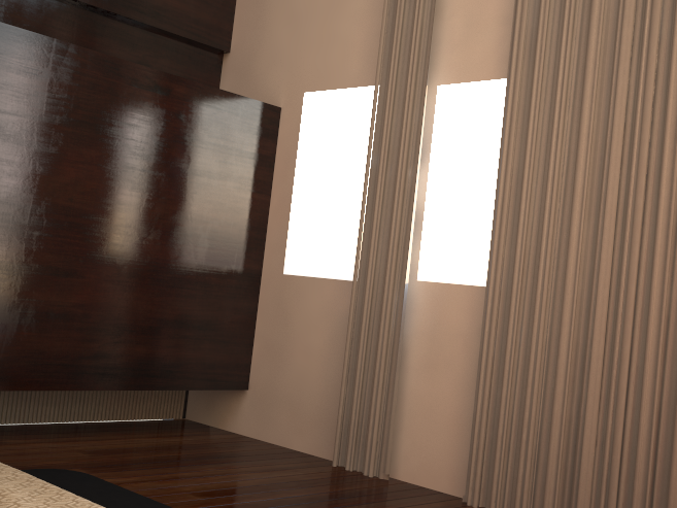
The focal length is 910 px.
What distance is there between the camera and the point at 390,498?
14.3ft

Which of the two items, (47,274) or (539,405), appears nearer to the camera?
(539,405)

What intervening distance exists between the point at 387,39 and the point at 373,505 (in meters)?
2.54

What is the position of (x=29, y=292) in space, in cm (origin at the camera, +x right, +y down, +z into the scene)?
(-155, 19, 465)

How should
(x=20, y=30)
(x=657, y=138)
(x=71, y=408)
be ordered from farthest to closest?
(x=71, y=408)
(x=20, y=30)
(x=657, y=138)

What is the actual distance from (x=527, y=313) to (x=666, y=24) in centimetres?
145

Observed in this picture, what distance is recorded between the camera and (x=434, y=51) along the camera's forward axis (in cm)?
496

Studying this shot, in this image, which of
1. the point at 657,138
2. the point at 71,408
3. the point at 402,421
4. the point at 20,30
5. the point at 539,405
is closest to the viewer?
the point at 657,138

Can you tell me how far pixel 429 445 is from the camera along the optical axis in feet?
15.4

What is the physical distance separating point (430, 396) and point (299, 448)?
1.02m

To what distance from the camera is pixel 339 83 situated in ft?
17.9

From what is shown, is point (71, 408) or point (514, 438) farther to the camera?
point (71, 408)

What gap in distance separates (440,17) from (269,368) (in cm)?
231

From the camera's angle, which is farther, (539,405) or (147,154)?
(147,154)

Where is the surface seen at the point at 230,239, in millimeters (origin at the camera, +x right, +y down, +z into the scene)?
(-653, -88, 5547)

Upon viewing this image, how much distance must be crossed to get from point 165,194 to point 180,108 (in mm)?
500

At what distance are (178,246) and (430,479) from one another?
192 cm

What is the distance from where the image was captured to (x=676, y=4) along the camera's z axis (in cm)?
390

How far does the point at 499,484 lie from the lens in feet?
14.0

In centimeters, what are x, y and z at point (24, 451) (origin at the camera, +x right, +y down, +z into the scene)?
(-154, 97, 454)

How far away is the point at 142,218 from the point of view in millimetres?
5097

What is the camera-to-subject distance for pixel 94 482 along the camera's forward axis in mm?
2643

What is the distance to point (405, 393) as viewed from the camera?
4.85 m
